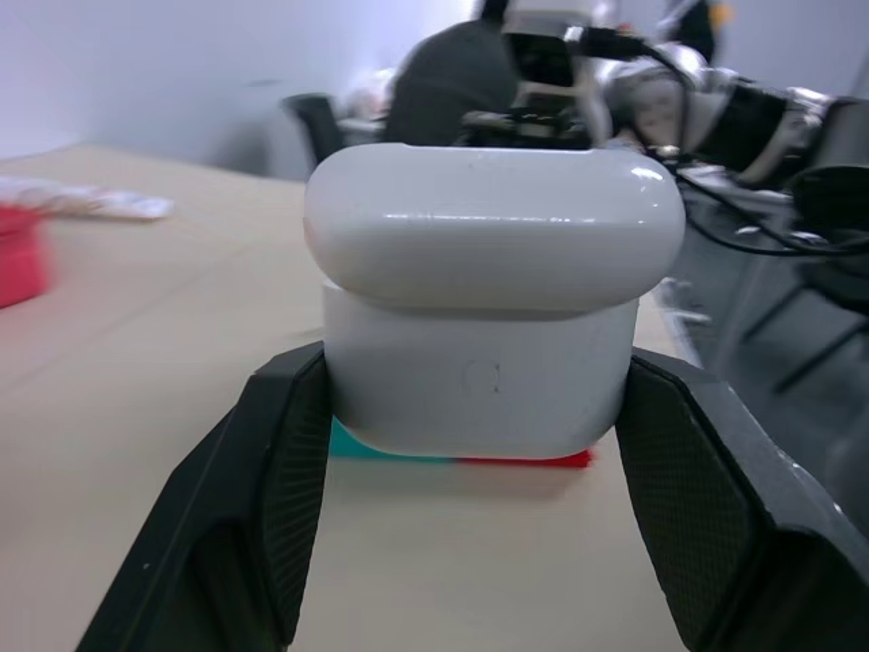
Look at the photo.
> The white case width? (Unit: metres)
0.050 metres
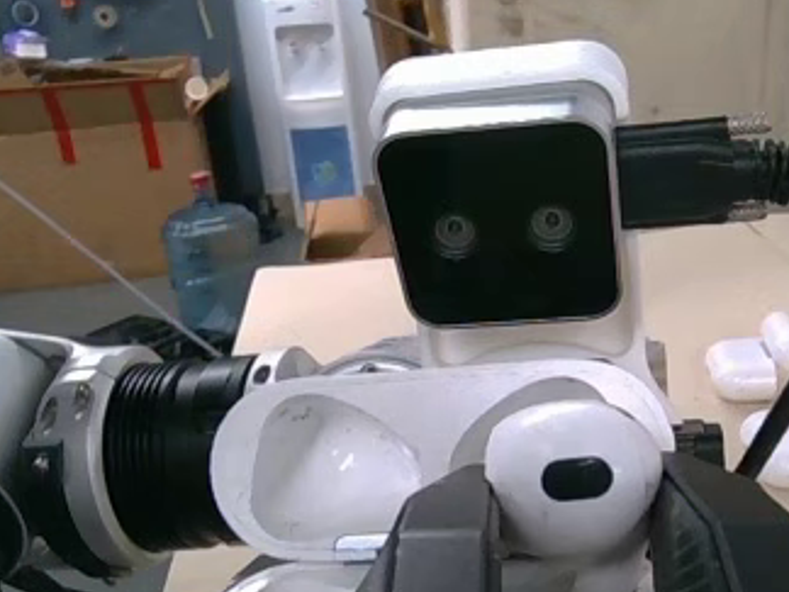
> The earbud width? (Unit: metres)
0.018 metres
